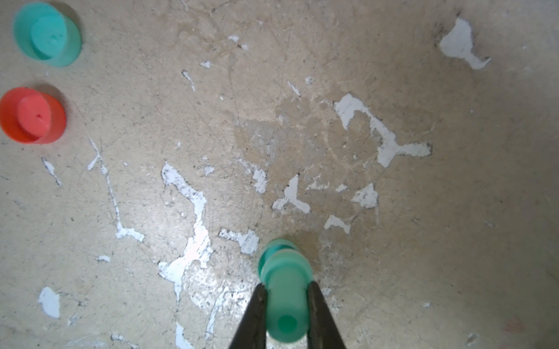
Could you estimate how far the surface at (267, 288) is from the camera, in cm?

About 9.0 cm

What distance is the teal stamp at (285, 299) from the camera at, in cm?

About 8.0 cm

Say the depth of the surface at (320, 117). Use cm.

About 11.8 cm

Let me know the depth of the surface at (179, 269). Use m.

About 0.122 m

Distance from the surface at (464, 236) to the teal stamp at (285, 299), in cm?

About 12.0 cm

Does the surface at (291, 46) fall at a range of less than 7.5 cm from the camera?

No

